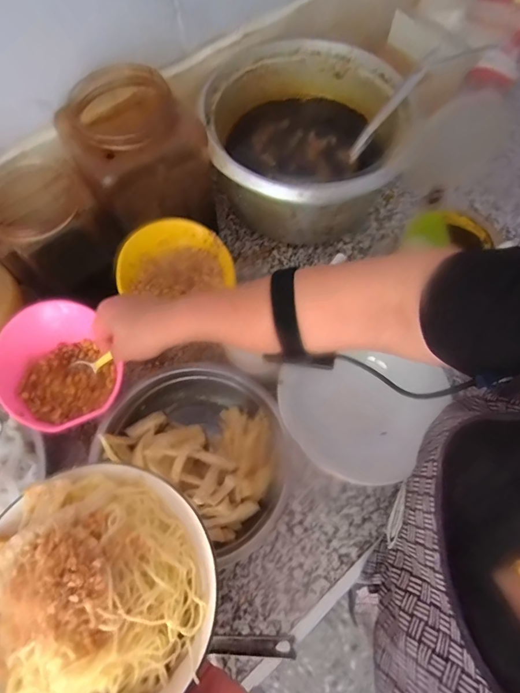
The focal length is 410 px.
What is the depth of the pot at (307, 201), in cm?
58.7
